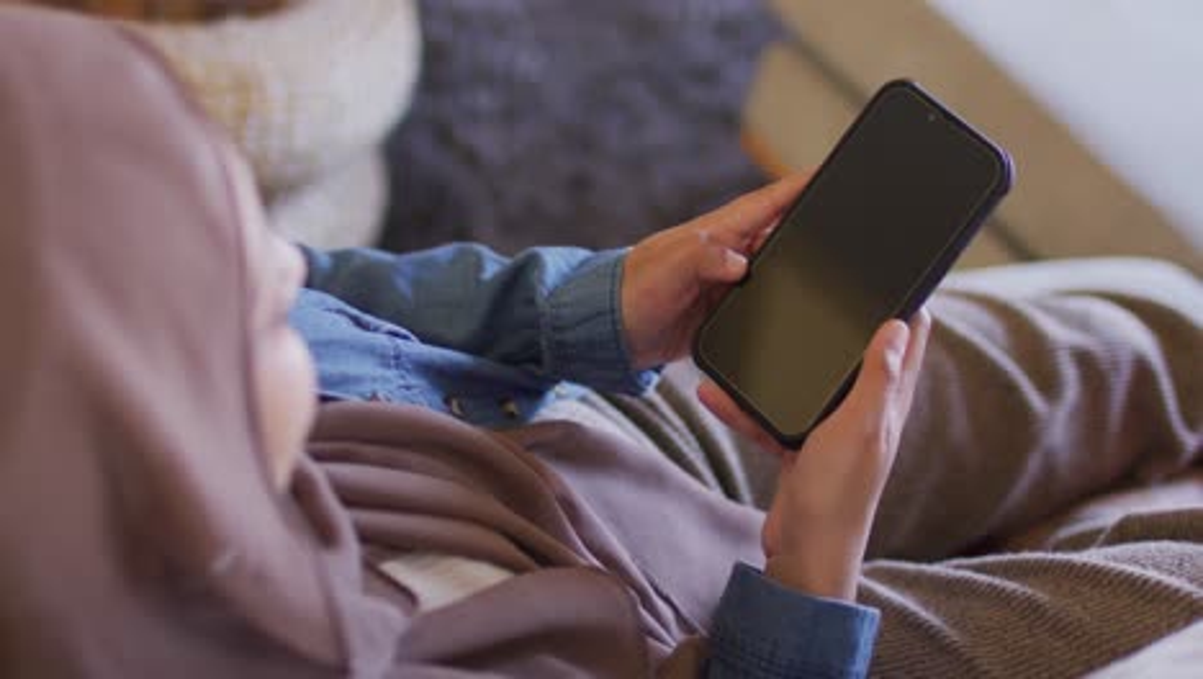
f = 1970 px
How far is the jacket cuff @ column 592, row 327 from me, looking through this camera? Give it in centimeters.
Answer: 86.6 cm.
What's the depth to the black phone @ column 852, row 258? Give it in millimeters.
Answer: 832 mm.
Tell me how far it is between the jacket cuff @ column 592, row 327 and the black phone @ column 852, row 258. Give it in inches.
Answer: 4.7 in.
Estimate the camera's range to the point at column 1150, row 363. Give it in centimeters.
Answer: 94.2 cm.
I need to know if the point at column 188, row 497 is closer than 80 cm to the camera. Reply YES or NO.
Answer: YES.
